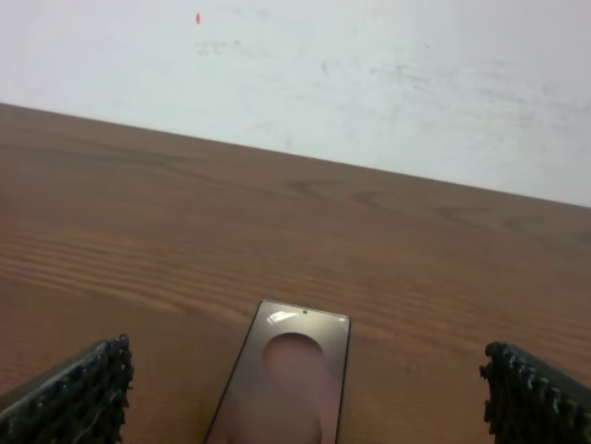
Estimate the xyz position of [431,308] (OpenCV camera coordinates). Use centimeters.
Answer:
(12.6, 8.0, 36.3)

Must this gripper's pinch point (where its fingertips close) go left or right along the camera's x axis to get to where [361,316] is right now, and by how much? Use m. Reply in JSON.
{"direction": "right", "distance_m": 0.053}

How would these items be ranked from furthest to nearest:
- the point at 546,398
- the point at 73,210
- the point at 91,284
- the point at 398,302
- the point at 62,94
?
the point at 62,94 → the point at 73,210 → the point at 398,302 → the point at 91,284 → the point at 546,398

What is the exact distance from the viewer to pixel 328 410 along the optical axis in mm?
267

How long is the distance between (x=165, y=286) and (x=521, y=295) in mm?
346

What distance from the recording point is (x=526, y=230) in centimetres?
51.6

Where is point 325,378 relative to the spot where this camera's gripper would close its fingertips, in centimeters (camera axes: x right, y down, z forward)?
(1.8, 7.9, 19.3)

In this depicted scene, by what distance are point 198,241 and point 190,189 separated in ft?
0.351

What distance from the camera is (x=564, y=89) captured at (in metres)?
0.542

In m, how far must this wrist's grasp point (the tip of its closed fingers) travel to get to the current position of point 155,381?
0.213

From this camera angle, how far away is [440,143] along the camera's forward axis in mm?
596

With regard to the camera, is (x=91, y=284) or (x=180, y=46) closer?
(x=91, y=284)

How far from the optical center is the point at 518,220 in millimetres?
538

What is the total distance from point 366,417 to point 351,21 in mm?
472

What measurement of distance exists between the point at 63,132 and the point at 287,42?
0.335 meters

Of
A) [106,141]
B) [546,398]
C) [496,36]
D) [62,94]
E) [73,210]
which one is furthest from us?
[62,94]

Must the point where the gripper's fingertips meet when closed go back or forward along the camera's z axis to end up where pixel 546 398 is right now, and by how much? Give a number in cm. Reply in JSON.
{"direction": "back", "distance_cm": 2.4}

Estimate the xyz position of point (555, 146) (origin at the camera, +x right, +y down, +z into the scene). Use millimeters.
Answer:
(396, -115, 582)

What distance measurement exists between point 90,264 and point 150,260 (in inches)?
1.93

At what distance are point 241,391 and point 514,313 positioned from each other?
266mm

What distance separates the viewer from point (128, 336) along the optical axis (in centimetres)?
29.9

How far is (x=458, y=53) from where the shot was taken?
532 mm

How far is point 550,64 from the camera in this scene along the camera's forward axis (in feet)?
1.733

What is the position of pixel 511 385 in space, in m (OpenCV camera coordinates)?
(0.047, 0.035, 0.083)

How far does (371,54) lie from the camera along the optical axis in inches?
21.31

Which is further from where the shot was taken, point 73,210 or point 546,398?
point 73,210

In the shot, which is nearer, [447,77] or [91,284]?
[91,284]
